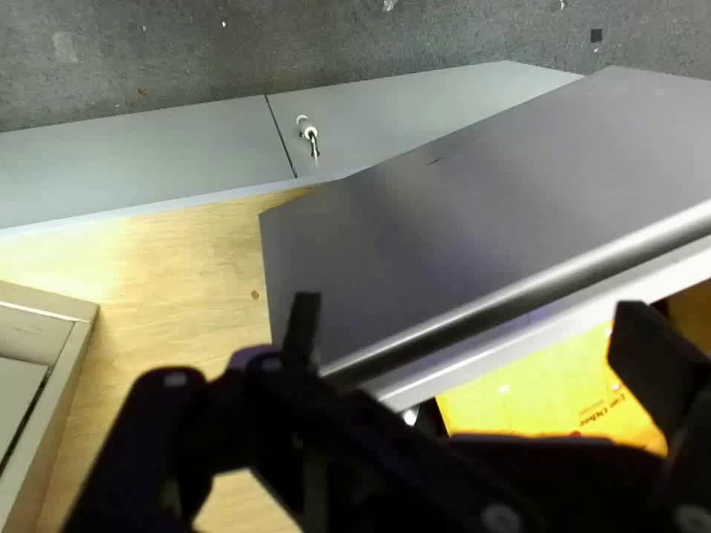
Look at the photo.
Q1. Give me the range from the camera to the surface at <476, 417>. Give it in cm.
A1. 53

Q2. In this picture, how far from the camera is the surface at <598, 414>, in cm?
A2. 58

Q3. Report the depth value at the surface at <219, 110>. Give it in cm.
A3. 117

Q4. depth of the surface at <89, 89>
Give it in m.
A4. 1.29

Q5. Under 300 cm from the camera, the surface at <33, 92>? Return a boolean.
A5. True

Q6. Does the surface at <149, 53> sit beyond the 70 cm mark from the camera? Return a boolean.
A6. True

